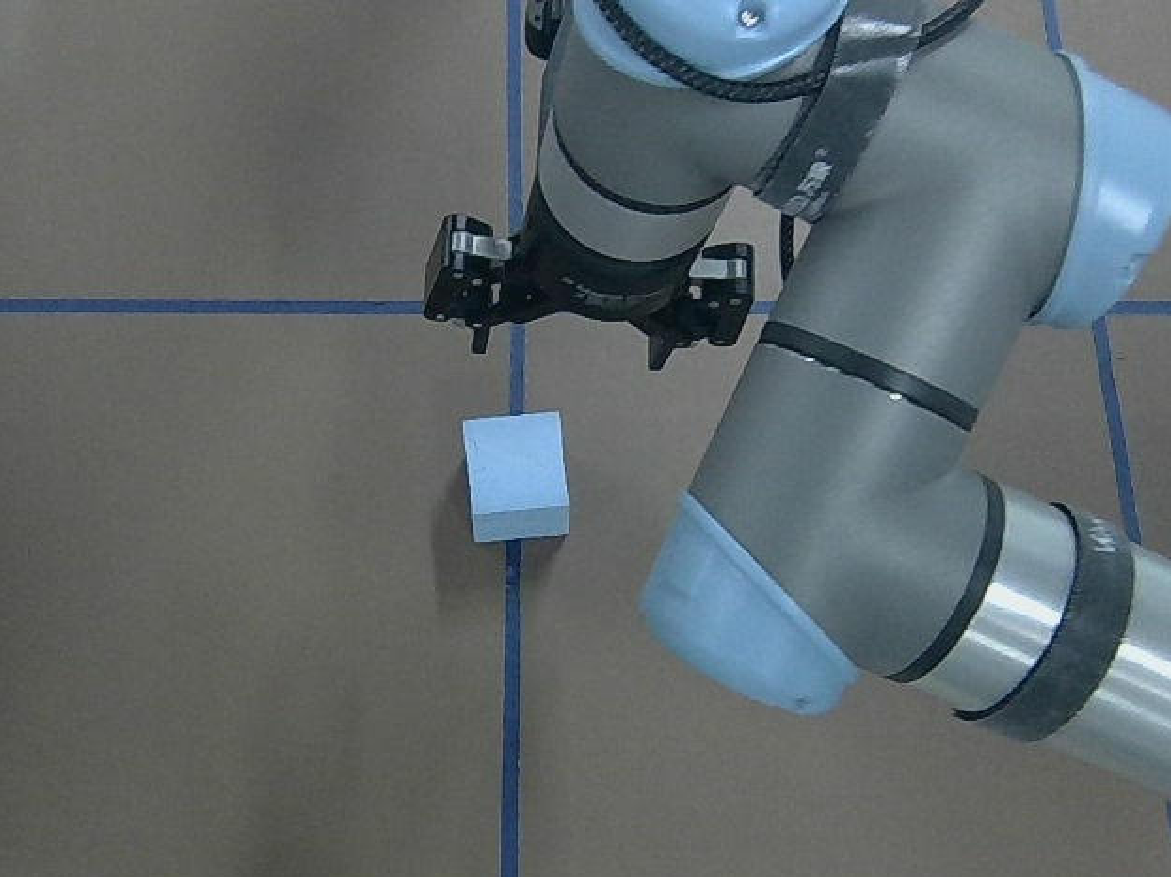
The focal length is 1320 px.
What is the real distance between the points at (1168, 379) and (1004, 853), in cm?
34.2
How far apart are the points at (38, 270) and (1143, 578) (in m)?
0.742
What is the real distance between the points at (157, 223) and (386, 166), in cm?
16.6
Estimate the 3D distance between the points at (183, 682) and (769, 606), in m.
0.506
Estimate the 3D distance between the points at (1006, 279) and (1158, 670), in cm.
13.3
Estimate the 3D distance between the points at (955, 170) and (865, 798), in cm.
49.4
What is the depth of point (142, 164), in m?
0.937
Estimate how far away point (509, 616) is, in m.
0.824
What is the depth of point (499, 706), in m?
0.801
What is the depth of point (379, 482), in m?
0.852
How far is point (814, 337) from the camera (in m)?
0.408
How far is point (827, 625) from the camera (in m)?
0.408
